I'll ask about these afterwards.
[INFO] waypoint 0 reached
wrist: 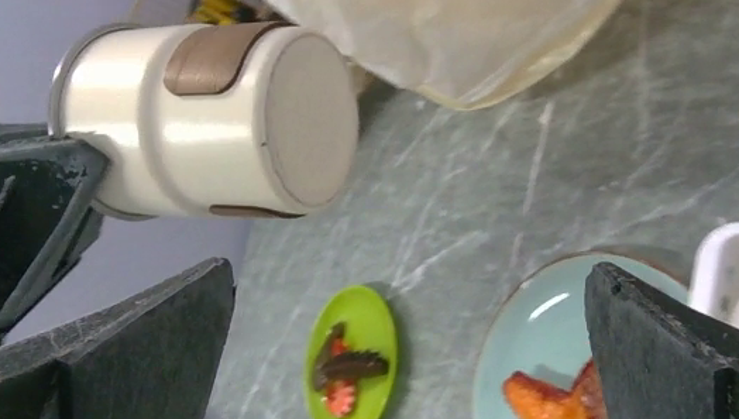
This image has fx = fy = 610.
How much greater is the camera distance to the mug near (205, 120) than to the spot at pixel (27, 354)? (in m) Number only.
0.105

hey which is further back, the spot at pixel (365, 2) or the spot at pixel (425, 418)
spot at pixel (425, 418)

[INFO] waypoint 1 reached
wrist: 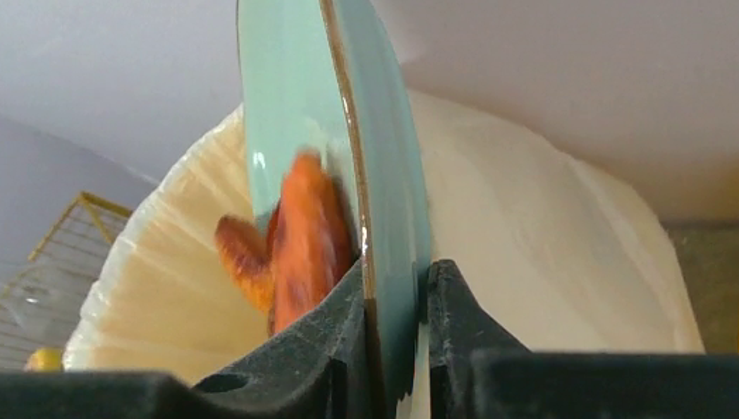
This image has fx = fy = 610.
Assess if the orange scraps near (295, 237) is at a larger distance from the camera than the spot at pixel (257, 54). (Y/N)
N

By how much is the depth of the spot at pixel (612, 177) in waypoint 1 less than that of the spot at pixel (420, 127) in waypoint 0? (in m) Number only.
0.276

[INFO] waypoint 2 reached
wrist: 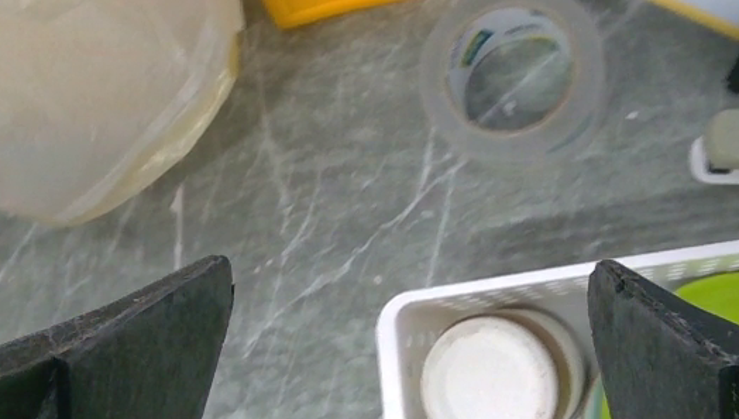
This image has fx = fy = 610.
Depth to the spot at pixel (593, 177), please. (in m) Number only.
0.361

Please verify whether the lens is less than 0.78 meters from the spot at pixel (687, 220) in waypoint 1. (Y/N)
Y

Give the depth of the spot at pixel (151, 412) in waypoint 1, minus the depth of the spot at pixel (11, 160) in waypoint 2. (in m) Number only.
-0.335

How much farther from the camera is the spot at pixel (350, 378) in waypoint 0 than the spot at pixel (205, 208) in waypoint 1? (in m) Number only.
0.251

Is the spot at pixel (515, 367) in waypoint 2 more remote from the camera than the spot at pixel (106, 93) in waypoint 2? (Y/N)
N

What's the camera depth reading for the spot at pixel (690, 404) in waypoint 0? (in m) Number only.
0.084

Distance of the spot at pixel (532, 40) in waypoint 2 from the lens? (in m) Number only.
0.390

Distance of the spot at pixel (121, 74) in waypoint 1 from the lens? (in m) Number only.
0.449

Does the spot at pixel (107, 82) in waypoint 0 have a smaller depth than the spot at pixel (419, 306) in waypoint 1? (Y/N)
N

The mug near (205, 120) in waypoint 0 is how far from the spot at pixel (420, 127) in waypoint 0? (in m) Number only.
0.458

